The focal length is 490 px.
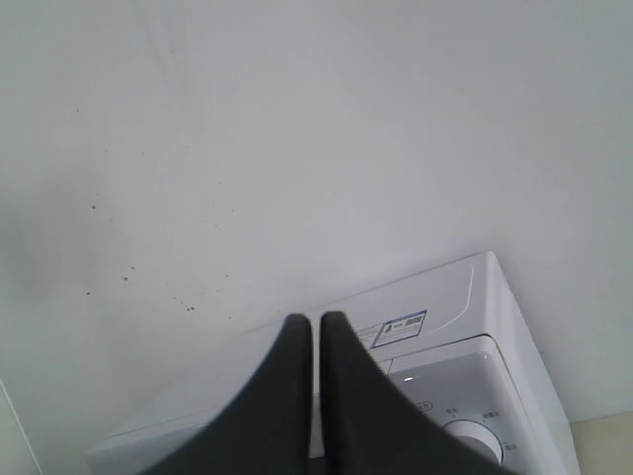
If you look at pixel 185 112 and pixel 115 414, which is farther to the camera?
pixel 115 414

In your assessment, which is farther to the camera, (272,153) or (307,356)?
(272,153)

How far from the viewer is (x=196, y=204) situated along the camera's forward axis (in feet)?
2.495

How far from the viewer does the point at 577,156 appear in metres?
0.580

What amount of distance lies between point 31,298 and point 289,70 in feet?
2.109

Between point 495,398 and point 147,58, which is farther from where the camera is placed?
point 147,58

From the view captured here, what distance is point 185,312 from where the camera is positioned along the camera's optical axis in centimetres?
80.5

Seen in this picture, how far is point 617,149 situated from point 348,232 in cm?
33.9

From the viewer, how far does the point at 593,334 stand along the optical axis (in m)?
0.614

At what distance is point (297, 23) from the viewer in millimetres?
652

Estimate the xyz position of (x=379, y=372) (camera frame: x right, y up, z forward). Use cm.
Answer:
(1.2, -2.8, 8.8)

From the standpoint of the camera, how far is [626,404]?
0.618 meters

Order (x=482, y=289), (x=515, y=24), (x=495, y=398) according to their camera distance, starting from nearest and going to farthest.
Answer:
(x=495, y=398)
(x=482, y=289)
(x=515, y=24)

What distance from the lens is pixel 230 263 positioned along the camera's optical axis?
2.506 ft

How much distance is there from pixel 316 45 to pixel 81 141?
42.6cm

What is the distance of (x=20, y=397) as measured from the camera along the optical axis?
96.9 cm

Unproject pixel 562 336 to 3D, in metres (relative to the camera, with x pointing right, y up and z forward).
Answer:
(0.315, -0.152, 0.626)

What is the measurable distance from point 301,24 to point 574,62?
1.102 ft

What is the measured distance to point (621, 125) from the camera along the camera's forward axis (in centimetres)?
55.9

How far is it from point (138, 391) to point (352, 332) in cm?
87.0

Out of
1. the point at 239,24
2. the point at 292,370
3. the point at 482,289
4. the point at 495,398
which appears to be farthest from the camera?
the point at 239,24

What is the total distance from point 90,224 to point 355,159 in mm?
474

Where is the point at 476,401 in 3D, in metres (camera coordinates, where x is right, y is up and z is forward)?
(0.117, -0.134, 0.357)
